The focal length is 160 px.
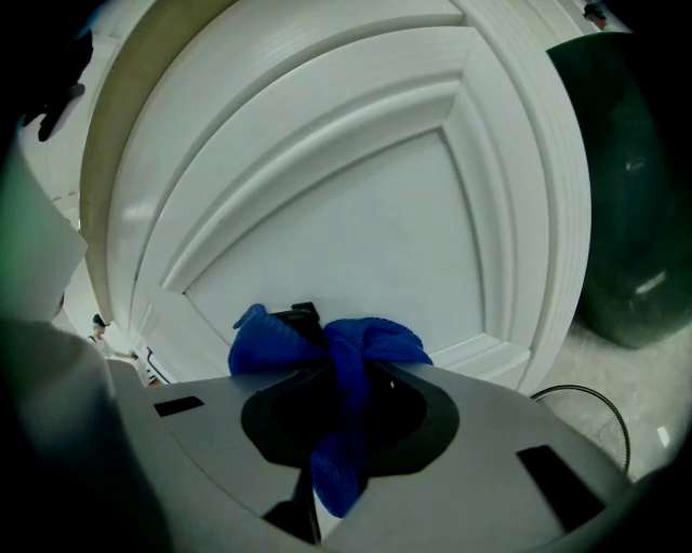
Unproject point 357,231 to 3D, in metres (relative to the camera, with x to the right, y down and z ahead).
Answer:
(0.003, -0.019, 0.070)

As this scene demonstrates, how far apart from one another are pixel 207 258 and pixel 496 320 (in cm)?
18.3

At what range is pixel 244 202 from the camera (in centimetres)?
6.2

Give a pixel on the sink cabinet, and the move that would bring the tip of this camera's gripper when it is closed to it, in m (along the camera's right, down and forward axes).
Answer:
(357, 206), offset (0.010, -0.082, -0.041)

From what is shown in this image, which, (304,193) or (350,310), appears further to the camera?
(350,310)

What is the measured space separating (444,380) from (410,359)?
0.095 ft

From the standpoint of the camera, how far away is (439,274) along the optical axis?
7.5 centimetres

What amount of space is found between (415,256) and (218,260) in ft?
0.354

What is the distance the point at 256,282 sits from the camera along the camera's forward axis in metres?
0.084

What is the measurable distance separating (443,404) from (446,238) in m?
0.071

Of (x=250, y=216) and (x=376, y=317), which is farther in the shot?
(x=376, y=317)

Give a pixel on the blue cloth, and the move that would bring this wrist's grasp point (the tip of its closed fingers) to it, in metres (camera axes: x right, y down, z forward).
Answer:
[362, 345], offset (0.015, -0.010, -0.012)

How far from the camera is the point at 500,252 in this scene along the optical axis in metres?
0.064

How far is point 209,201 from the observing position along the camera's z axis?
0.062 metres

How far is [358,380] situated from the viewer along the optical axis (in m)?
0.093

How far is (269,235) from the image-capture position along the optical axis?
73 millimetres

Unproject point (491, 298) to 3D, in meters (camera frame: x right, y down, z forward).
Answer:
(0.082, 0.014, 0.077)

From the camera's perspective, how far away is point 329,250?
7.4cm

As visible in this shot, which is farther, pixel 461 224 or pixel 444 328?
pixel 444 328
